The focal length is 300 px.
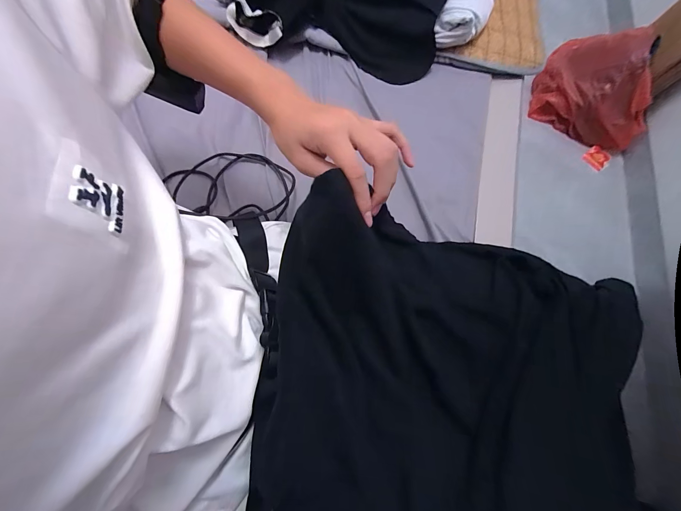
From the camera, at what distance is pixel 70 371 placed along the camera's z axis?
0.518ft

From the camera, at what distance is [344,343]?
33.1cm

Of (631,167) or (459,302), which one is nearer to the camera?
(459,302)

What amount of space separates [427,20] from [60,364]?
669mm

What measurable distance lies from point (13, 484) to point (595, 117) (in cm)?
147.9

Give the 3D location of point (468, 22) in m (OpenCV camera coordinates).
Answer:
(0.217, -0.394, 0.511)

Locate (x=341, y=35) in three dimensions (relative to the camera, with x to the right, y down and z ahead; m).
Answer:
(0.002, -0.408, 0.561)

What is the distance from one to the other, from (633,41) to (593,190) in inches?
17.55

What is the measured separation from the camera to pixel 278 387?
0.31 meters

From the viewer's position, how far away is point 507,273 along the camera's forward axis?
356mm

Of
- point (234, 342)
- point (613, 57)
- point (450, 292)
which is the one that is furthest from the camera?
point (613, 57)

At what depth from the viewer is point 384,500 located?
30.7cm

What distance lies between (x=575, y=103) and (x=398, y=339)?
1.21 meters

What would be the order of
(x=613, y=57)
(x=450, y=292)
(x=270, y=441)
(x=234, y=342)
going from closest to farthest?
(x=234, y=342), (x=270, y=441), (x=450, y=292), (x=613, y=57)

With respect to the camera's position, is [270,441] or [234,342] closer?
[234,342]

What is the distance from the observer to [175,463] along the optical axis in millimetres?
261

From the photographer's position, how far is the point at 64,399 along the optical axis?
0.16 m

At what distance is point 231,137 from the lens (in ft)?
1.78

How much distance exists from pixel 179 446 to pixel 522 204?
4.340ft

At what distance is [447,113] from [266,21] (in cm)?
36.3

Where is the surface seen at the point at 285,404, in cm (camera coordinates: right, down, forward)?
(-5.6, 15.2, 30.8)

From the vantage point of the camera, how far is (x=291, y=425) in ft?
1.00

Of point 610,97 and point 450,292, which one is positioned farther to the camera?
point 610,97
